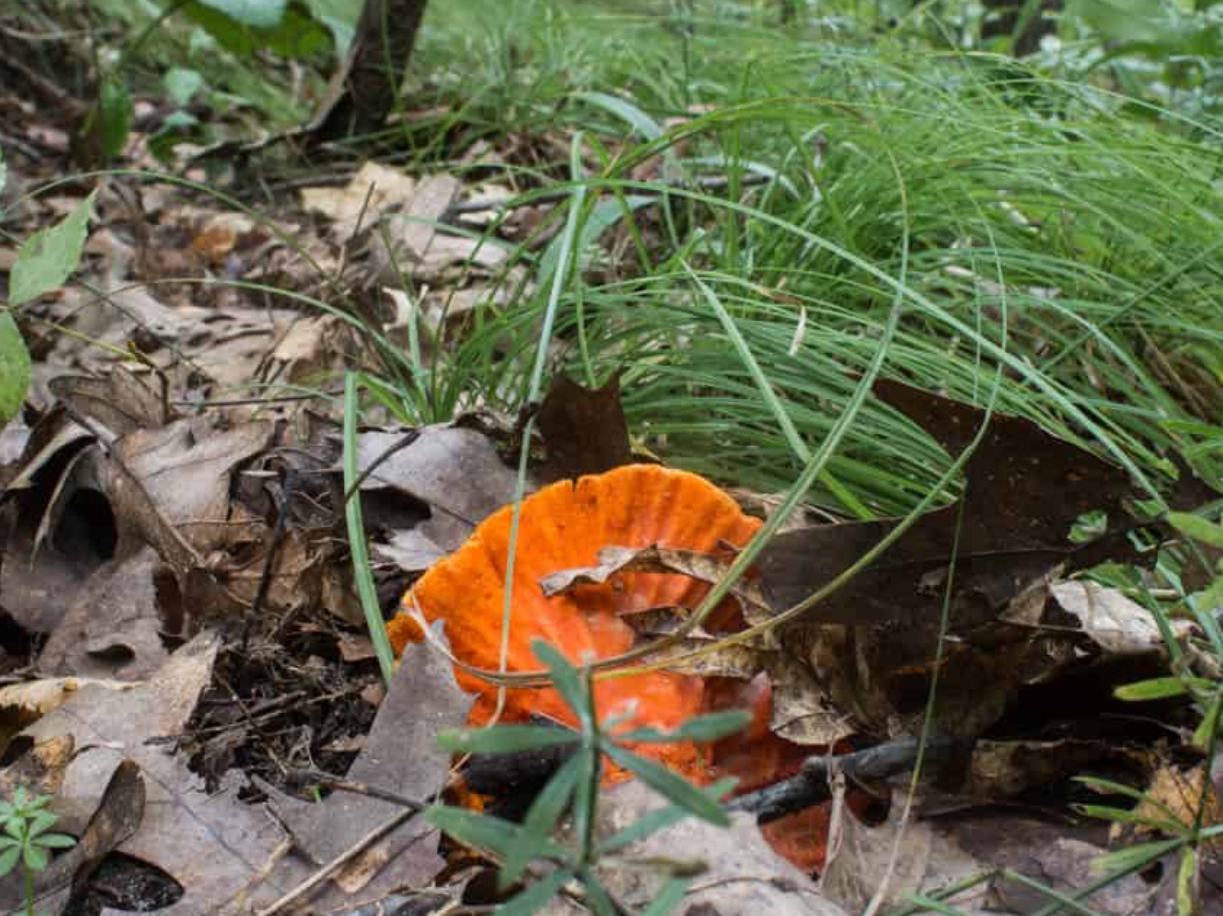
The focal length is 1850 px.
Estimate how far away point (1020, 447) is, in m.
0.411
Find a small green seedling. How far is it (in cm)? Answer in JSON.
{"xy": [29, 861], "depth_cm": 36.1}
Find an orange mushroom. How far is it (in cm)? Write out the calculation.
Position in the image: (602, 622)
Edge pixels: (480, 527), (824, 809)
Apparent span = sqrt((824 - 480)**2 + (809 - 527)**2) = 445 px
Actual span ~ 10.3 cm
Depth = focal length * actual span / apparent span = 1850 * 10.3 / 445 = 42.8 cm
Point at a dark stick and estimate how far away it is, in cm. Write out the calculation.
Position in the image: (847, 765)
Edge pixels: (731, 809), (960, 739)
Apparent span = sqrt((960 - 731)**2 + (809 - 739)**2) = 239 px
Actual span ~ 5.3 cm
Depth = focal length * actual span / apparent span = 1850 * 5.3 / 239 = 41.0 cm
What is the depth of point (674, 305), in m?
0.542
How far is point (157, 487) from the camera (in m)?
0.522
